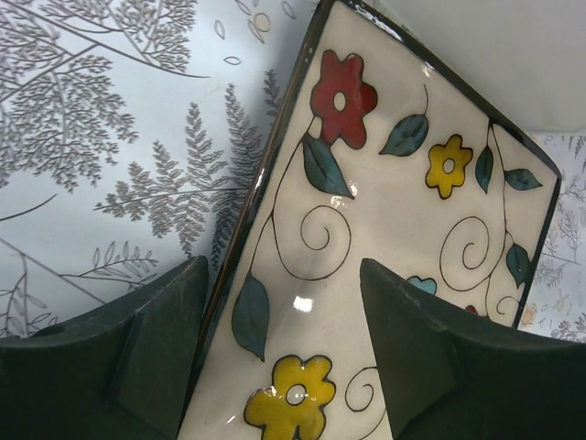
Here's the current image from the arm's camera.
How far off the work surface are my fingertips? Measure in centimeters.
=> 1.9
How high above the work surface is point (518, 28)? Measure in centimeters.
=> 5.7
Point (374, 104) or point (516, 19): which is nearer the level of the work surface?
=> point (374, 104)
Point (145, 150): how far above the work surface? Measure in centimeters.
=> 0.0
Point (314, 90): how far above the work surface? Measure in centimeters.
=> 1.7
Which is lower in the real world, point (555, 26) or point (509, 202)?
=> point (509, 202)
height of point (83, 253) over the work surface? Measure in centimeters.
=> 0.0
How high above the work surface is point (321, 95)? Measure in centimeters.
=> 1.7
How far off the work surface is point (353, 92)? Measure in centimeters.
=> 1.8
